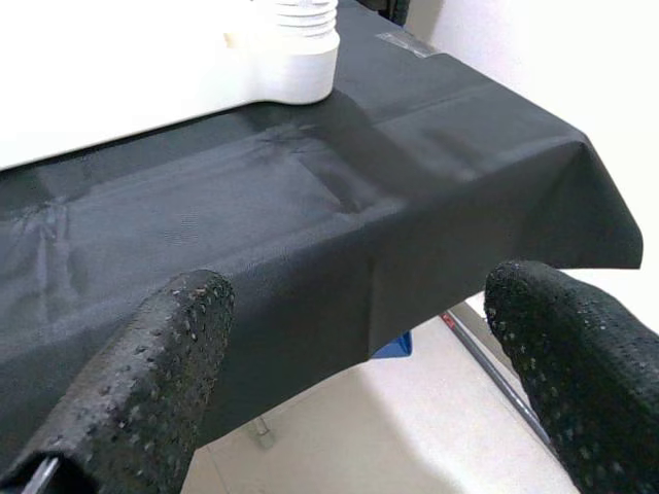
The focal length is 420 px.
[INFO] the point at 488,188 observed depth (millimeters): 269
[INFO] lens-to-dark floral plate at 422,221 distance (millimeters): Not in the image
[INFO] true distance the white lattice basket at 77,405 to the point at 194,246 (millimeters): White lattice basket not visible
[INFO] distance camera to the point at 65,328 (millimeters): 183
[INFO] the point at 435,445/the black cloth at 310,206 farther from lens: point at 435,445
